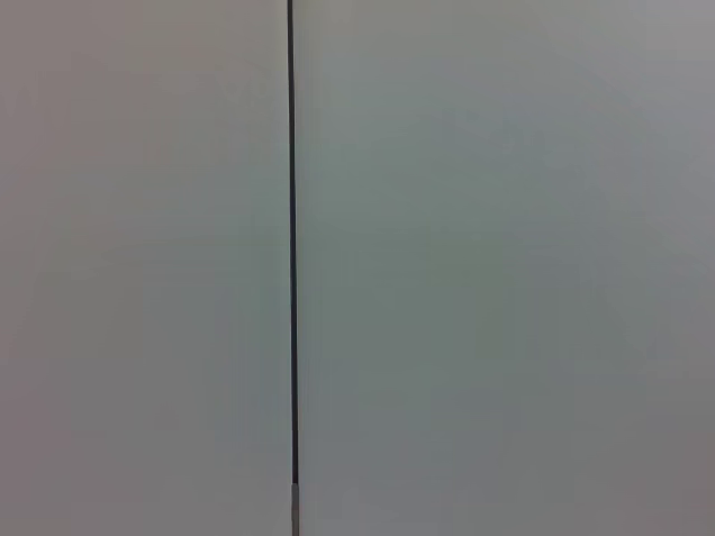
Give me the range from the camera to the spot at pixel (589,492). From the viewpoint of this photo, the spot at pixel (589,492) is 0.447 metres away.
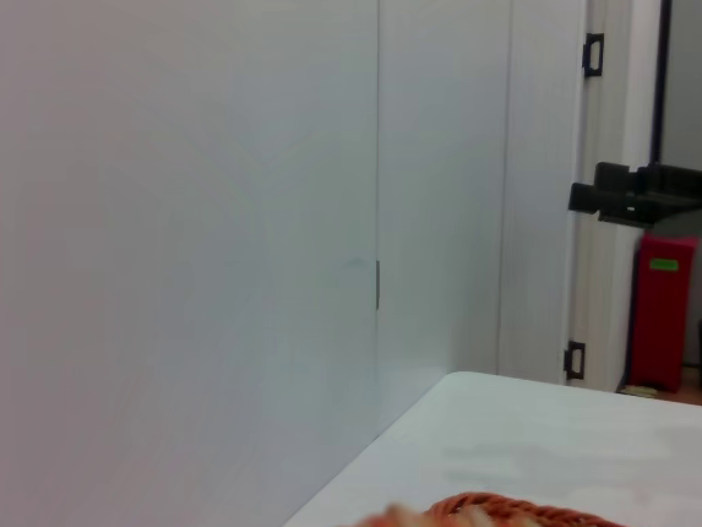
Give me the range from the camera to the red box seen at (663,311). From the viewpoint of this photo, the red box seen at (663,311) is 1.999 metres away.
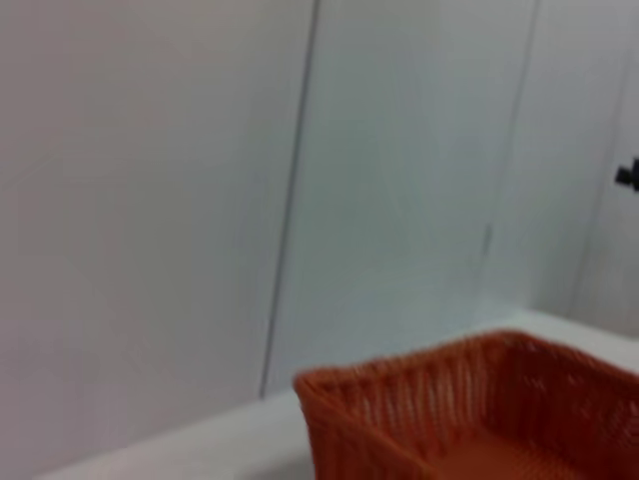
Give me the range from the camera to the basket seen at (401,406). From the viewpoint of this photo, the basket seen at (401,406) is 0.477 metres away.
